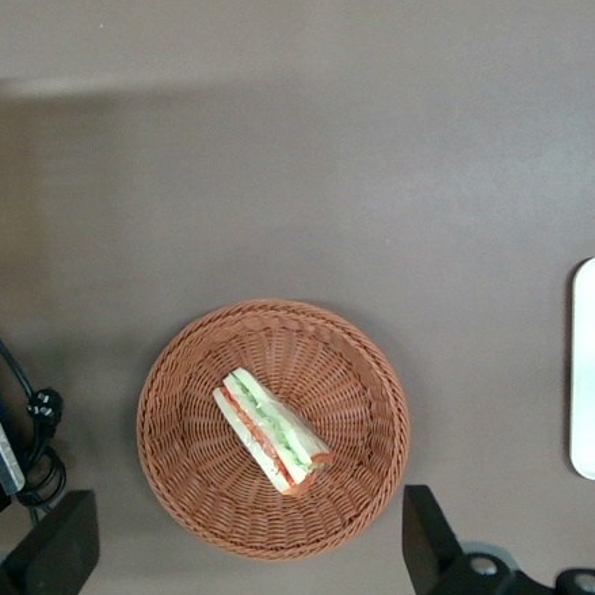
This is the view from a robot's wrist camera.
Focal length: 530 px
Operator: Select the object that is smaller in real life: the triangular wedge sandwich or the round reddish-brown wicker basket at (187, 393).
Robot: the triangular wedge sandwich
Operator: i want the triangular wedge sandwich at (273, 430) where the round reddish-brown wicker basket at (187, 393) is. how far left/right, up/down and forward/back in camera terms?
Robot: 103 millimetres left, 27 millimetres up and 69 millimetres forward
